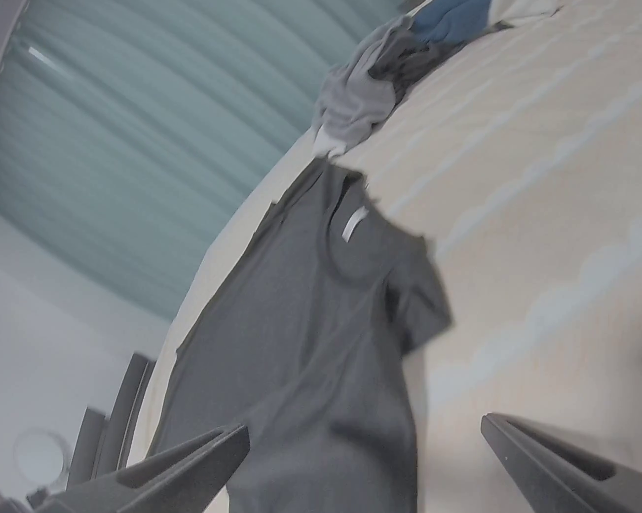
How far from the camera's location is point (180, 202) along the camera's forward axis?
5.704ft

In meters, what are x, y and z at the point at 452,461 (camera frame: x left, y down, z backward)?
(-0.049, 0.078, -0.070)

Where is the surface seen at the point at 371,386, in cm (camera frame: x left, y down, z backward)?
(-2.3, 6.1, -11.0)

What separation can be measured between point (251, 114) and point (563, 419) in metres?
1.732

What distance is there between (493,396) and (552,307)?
0.043 m

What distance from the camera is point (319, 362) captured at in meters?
0.156

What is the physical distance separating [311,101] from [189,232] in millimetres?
1252

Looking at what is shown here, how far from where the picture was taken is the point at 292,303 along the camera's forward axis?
0.242 metres

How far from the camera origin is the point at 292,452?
0.121m

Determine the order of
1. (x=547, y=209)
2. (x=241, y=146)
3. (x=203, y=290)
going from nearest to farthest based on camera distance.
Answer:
(x=547, y=209) < (x=203, y=290) < (x=241, y=146)

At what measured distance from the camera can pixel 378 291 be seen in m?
0.145

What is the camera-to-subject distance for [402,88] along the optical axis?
0.394 meters

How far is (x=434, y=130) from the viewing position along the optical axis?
0.789ft

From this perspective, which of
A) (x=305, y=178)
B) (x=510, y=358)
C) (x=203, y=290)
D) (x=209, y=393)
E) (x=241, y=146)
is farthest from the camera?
(x=241, y=146)

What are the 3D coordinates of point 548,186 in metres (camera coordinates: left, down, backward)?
(-0.120, -0.044, -0.106)

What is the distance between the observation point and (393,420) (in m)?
0.096

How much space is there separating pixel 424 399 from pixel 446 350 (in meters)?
0.025

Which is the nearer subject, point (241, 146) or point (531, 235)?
point (531, 235)

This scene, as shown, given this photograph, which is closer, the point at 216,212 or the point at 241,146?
the point at 241,146

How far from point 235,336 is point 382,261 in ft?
0.761

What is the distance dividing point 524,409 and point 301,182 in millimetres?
424

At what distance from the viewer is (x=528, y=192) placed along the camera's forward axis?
0.374ft

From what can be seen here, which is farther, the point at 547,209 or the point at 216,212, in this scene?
the point at 216,212
